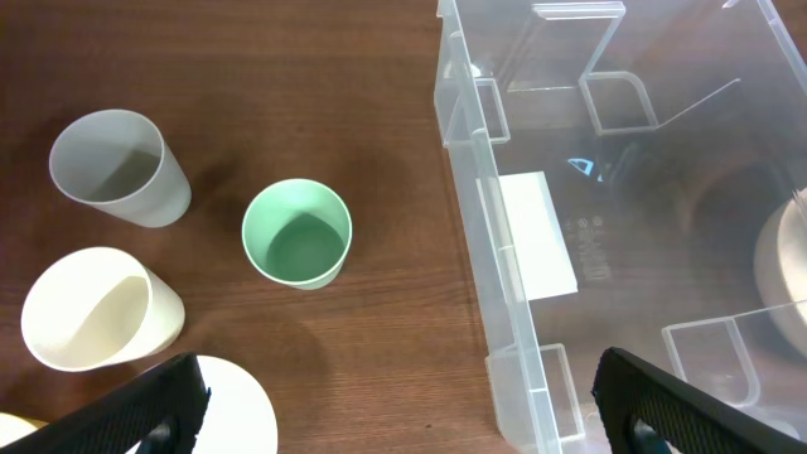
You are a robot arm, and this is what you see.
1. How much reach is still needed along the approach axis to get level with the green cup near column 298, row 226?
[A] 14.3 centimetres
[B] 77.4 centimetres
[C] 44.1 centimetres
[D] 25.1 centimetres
D
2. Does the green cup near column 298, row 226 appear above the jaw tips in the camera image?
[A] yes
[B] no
A
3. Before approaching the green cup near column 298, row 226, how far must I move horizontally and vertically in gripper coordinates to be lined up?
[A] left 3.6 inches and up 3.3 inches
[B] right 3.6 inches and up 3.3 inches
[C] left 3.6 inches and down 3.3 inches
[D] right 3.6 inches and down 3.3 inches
C
